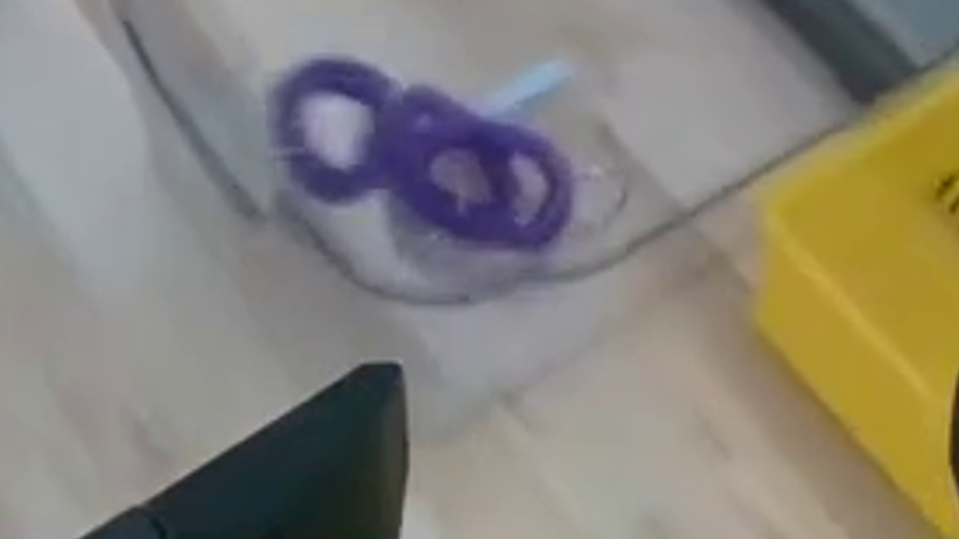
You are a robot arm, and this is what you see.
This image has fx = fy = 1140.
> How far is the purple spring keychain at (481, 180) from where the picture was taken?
approximately 35.9cm
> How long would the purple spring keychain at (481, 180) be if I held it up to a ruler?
approximately 10.1cm
